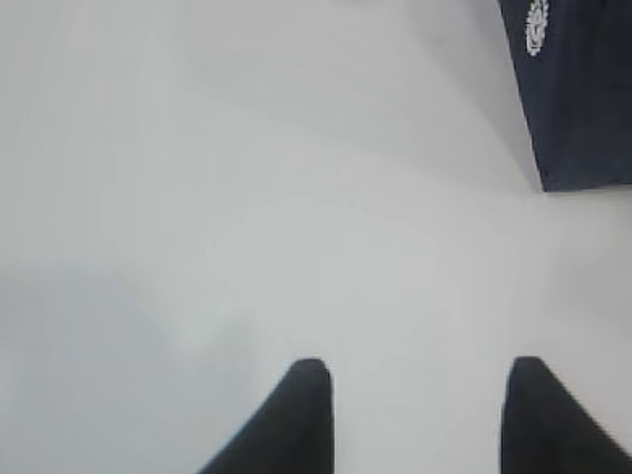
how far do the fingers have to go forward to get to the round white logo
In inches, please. 12.5 inches.
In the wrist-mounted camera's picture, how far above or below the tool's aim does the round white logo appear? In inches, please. Up 1.0 inches.
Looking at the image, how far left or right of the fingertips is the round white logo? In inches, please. Right 2.6 inches.
